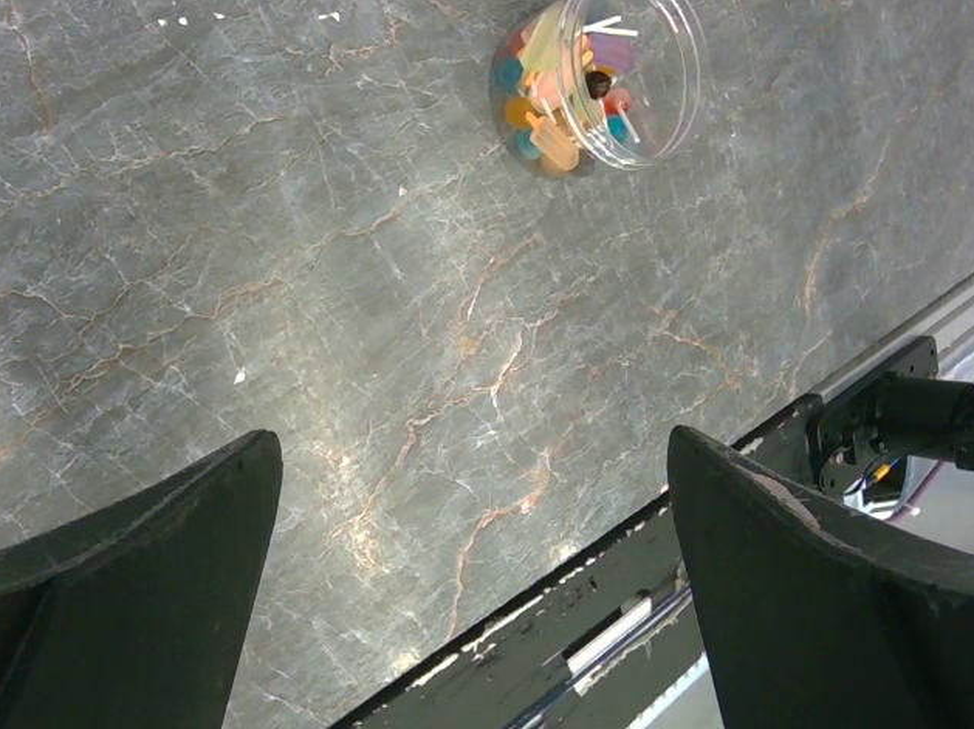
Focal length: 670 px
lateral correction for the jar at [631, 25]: Right
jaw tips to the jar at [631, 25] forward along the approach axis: 29 cm
